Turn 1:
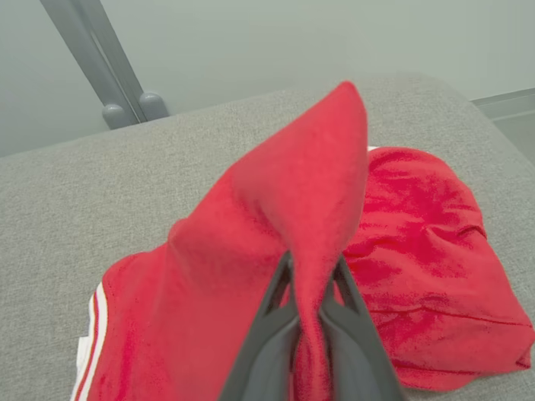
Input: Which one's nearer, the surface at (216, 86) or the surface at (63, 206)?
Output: the surface at (63, 206)
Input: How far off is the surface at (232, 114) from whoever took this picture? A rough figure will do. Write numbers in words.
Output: thirty-seven centimetres
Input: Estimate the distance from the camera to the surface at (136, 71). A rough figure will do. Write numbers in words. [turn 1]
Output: sixty-seven centimetres
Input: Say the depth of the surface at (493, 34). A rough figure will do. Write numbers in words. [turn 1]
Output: seventy-three centimetres
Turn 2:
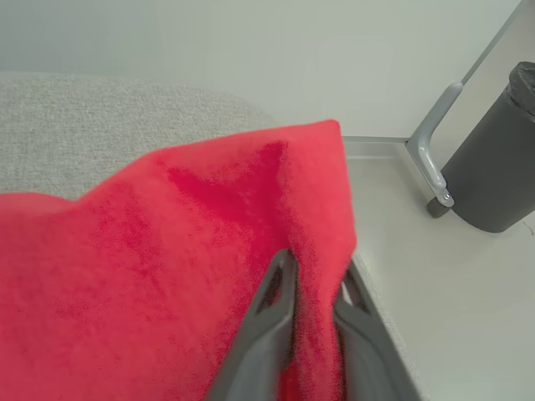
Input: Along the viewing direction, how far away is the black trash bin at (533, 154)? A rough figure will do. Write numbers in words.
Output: seventy-nine centimetres
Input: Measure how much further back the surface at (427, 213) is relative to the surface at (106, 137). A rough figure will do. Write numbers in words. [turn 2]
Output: sixty-seven centimetres
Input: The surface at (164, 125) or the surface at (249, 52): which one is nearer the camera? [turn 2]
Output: the surface at (164, 125)
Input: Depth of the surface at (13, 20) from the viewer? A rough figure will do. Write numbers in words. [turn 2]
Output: forty-eight centimetres
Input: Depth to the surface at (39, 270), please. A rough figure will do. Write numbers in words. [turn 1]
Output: twenty-seven centimetres
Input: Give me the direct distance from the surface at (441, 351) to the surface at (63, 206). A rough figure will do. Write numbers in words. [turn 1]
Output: twenty-nine centimetres
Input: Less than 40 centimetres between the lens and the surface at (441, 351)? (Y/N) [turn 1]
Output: Y
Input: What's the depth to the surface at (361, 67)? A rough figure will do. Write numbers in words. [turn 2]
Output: seventy-two centimetres
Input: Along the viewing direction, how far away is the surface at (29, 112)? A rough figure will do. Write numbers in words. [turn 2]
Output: twenty-five centimetres
